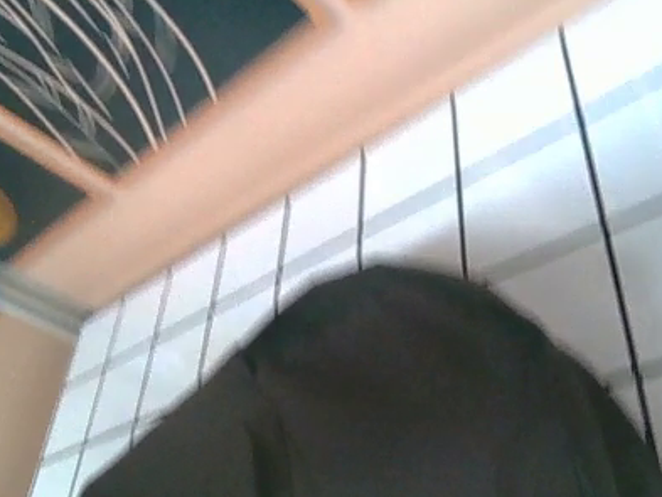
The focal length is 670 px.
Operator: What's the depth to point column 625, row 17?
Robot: 48cm
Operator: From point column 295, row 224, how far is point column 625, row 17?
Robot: 33cm
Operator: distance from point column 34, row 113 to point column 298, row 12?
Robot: 30cm
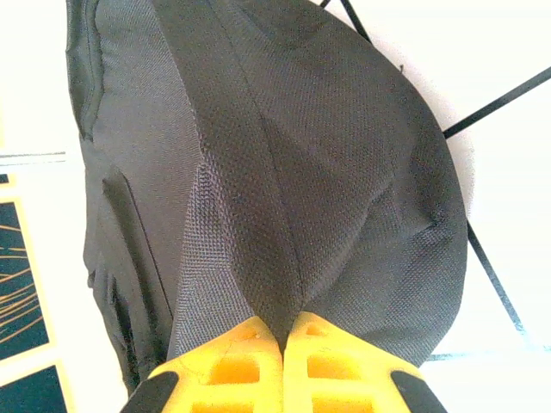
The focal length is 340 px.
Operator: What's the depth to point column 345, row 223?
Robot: 11cm
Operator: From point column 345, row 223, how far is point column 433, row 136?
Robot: 7cm
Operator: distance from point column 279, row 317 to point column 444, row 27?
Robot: 14cm
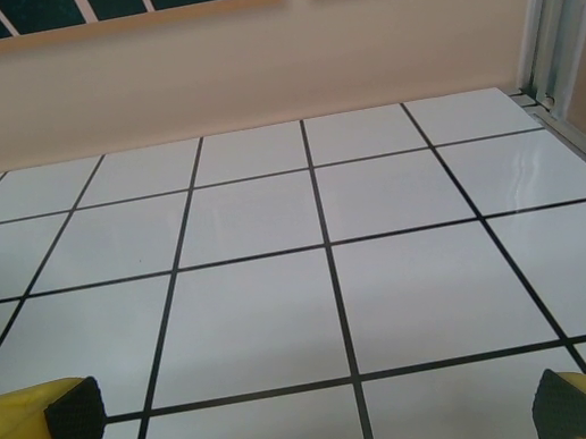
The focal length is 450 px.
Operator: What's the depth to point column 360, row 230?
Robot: 29cm
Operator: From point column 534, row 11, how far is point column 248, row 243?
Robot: 38cm
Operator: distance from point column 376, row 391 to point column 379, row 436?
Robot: 2cm
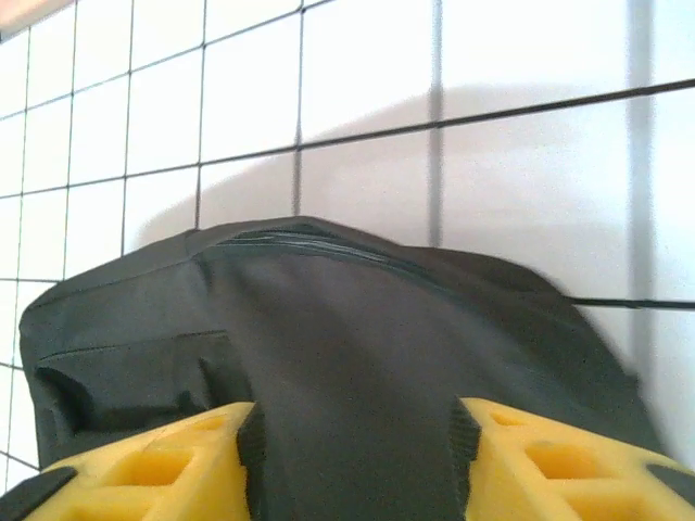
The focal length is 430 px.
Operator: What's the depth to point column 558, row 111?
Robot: 22cm
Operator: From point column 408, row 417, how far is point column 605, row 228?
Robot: 13cm
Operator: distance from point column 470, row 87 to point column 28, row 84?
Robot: 53cm
